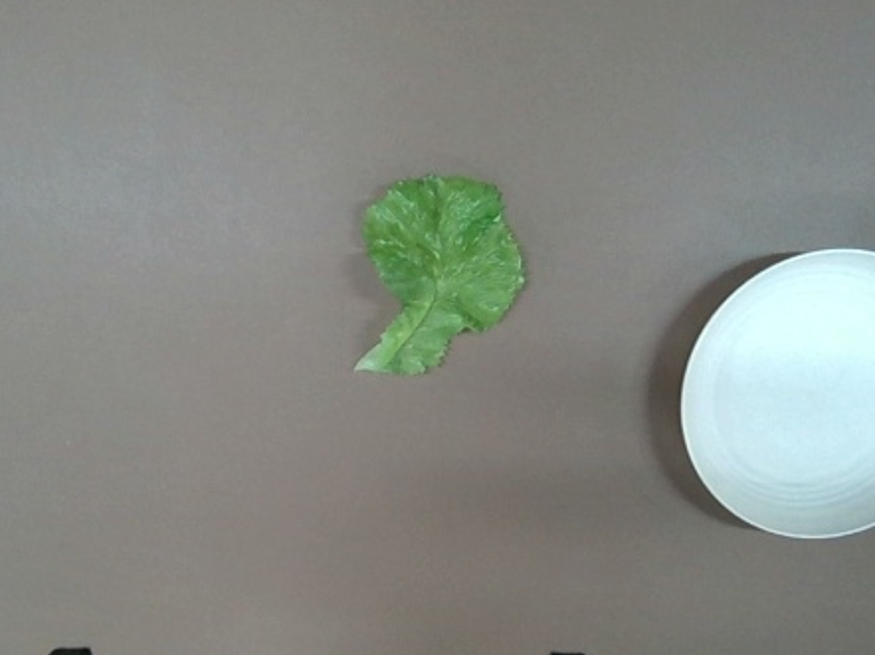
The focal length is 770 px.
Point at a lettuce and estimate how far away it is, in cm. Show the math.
Location: (444, 250)
Endpoints: (436, 364), (449, 176)
Size in the image = sqrt((449 - 436)^2 + (364 - 176)^2) = 188 px
Physical size: about 14.4 cm
Distance from the camera = focal length * physical size / size in the image = 770 * 14.4 / 188 = 59.0 cm
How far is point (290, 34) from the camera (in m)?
0.572
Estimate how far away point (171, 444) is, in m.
0.627
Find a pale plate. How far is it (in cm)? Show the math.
Location: (830, 378)
Endpoints: (828, 250), (828, 537)
Size in the image = 537 - 250 = 287 px
Physical size: about 22.4 cm
Distance from the camera = focal length * physical size / size in the image = 770 * 22.4 / 287 = 60.1 cm
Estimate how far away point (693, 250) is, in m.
0.596
